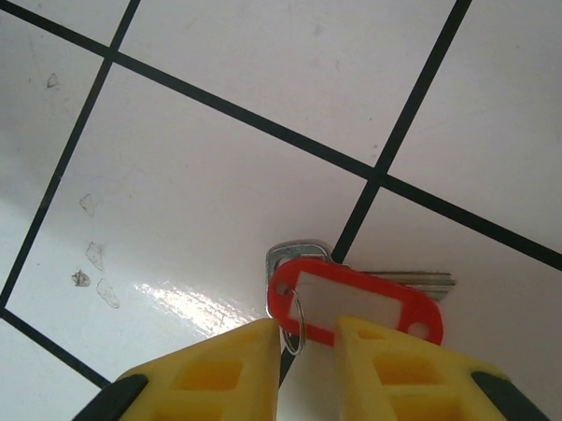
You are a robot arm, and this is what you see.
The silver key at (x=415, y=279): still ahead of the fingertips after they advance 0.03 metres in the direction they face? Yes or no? No.
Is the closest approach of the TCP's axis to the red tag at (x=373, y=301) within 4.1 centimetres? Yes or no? Yes.
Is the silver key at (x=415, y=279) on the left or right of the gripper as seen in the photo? Right.
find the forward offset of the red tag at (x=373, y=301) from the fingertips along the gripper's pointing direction About 1.2 centimetres.
